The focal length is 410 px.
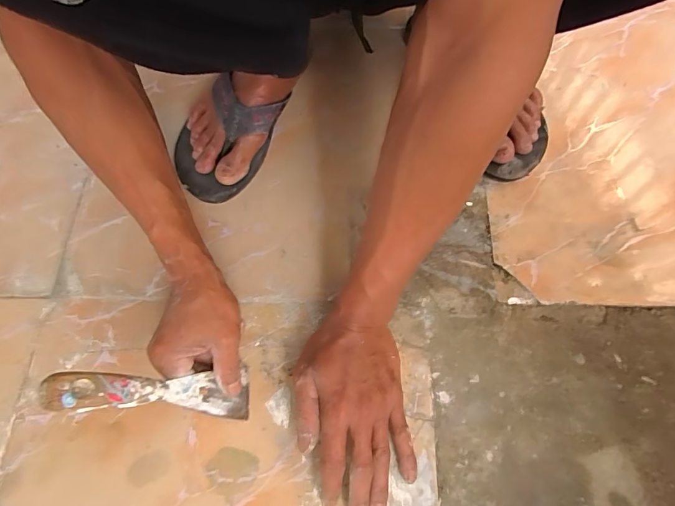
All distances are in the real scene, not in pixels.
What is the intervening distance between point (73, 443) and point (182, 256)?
0.214 metres

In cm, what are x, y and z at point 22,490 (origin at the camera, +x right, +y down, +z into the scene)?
(-28.7, 21.6, 37.7)

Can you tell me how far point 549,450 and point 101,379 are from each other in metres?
0.383

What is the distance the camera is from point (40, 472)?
0.382 meters

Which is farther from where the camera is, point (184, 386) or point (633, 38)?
point (633, 38)

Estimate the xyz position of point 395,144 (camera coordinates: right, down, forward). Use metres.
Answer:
(0.041, -0.076, 0.291)

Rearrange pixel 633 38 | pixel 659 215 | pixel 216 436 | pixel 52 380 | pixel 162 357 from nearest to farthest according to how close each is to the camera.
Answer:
pixel 52 380 < pixel 162 357 < pixel 216 436 < pixel 659 215 < pixel 633 38

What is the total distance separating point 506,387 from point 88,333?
42.7 centimetres

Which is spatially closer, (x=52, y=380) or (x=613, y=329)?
(x=52, y=380)

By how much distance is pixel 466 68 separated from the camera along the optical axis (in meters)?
0.236

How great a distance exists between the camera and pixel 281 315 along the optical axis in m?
0.433

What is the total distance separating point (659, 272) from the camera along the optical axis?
434 mm

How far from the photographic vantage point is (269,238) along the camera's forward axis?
18.42 inches

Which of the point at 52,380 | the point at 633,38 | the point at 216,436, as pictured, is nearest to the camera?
the point at 52,380

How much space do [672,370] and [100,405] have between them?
0.499 metres

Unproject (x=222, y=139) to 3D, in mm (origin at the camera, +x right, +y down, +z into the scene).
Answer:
(-134, -132, 483)

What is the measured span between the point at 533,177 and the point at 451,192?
24.7 cm

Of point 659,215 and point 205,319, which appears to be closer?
point 205,319

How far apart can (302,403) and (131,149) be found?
265mm

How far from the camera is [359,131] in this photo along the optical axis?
518 mm

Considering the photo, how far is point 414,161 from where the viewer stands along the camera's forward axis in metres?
0.283

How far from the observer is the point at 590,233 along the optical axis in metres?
0.452

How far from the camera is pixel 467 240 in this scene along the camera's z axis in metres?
0.454
